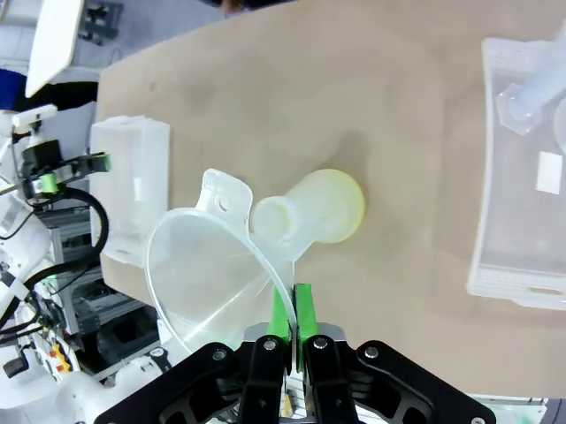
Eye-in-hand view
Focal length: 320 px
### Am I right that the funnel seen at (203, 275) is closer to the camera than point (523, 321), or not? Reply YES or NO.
YES

